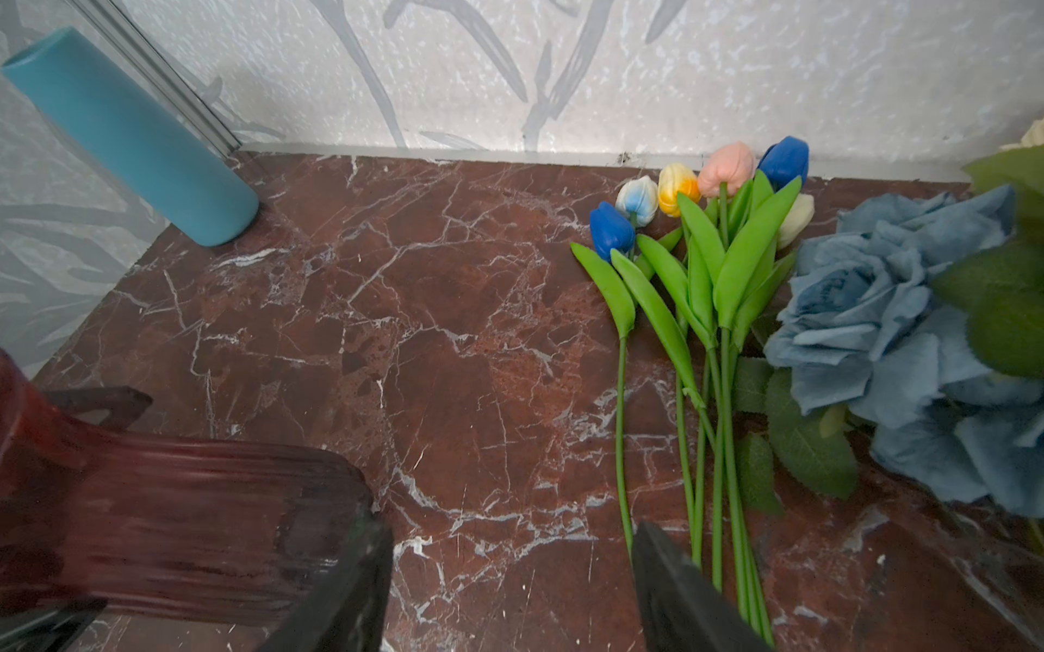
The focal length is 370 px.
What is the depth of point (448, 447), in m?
0.29
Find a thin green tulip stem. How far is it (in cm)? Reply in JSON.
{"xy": [621, 370], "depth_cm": 27.0}
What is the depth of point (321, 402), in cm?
34.4
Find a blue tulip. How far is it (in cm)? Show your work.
Location: (610, 227)
Endpoints: (591, 213), (627, 252)
Span in the image = √((627 − 591)² + (252 − 213)²) = 53 px
Physical span ≈ 4.3 cm
Depth = focal length × physical span ÷ span in the image = 370 × 4.3 ÷ 53 = 30.0 cm
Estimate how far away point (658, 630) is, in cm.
8.1
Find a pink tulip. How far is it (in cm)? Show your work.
Location: (730, 166)
Endpoints: (711, 156), (740, 187)
Span in the image = √((740 − 711)² + (187 − 156)²) = 42 px
Physical span ≈ 3.1 cm
Depth = focal length × physical span ÷ span in the image = 370 × 3.1 ÷ 42 = 27.3 cm
